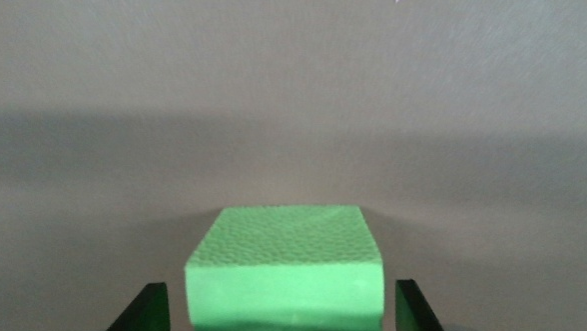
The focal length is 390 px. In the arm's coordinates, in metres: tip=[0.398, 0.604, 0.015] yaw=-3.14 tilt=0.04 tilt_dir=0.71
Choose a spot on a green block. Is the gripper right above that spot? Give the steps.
Green block: at (285, 288)
Going straight down, the gripper lands at: (283, 286)
Error right in the picture ≈ 0.005 m
Error up in the picture ≈ 0.024 m
Picture right, in the arm's axes = (cos(yaw), sin(yaw)) = (cos(-3.14), sin(-3.14)) = (-1.000, -0.002)
Picture up, in the arm's axes = (-sin(yaw), cos(yaw)) = (0.002, -1.000)
Move = error right * picture right + error up * picture up = 0.005 * (-1.000, -0.002) + 0.024 * (0.002, -1.000) = (-0.005, -0.024) m
New position = tip + move = (0.398, 0.604) + (-0.005, -0.024) = (0.393, 0.580) m
Distance to move = sqrt((-0.005)^2 + (-0.024)^2) = 0.025 m
Lined up (within 0.02 m)? 0.025 >= 0.02, so no
